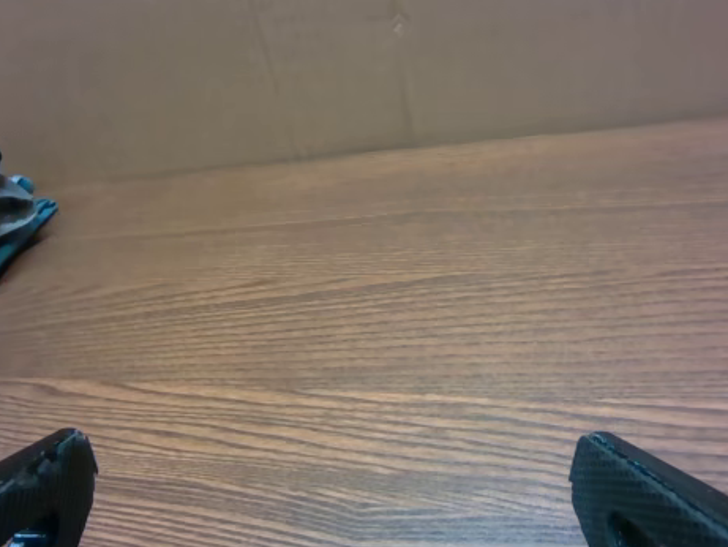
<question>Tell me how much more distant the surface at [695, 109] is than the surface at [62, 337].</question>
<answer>That's about 132 millimetres.</answer>
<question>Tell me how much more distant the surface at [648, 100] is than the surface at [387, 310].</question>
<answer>That's about 173 millimetres.</answer>
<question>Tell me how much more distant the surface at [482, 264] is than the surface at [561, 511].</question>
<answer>That's about 163 millimetres.</answer>
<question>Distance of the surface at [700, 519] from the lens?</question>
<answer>Depth: 66 millimetres.</answer>
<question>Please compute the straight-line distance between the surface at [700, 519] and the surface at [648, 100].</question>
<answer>Roughly 594 millimetres.</answer>
